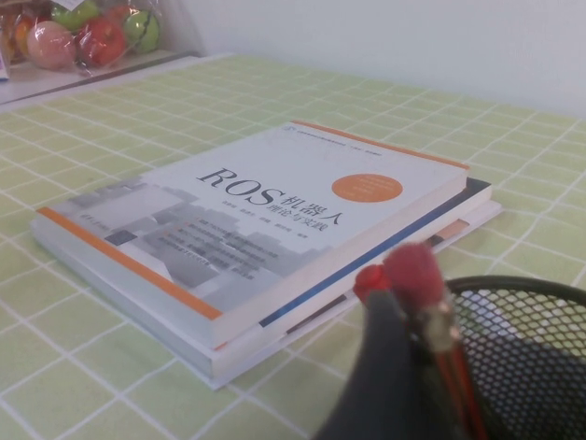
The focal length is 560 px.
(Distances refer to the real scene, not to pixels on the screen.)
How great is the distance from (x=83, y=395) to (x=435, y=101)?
57.3cm

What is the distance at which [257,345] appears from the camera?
11.88 inches

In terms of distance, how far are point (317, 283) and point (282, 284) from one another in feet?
0.102

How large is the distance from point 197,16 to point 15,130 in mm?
486

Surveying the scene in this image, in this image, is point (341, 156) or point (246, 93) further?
point (246, 93)

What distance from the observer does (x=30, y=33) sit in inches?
36.50

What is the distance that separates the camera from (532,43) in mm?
665

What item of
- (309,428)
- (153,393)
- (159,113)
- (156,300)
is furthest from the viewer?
(159,113)

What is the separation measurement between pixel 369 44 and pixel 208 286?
59.6 centimetres

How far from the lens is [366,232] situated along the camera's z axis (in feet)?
1.184

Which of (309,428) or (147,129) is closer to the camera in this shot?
(309,428)

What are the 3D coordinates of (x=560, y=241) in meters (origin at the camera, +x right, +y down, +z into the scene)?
(0.194, 0.016, 0.416)

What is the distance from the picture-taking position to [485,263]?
15.31 inches

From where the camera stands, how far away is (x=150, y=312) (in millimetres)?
314

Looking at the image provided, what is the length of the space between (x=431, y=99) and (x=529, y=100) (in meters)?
0.115

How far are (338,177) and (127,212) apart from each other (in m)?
0.157

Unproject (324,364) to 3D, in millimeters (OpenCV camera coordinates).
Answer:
(17, 78, 301)

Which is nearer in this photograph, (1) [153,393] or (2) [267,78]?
(1) [153,393]

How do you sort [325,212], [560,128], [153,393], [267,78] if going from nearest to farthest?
[153,393] < [325,212] < [560,128] < [267,78]

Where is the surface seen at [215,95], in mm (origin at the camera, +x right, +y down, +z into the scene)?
(-103, -165, 749)

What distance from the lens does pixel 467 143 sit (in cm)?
59.0

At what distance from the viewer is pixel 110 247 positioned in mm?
343

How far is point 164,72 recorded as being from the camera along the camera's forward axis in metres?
0.866
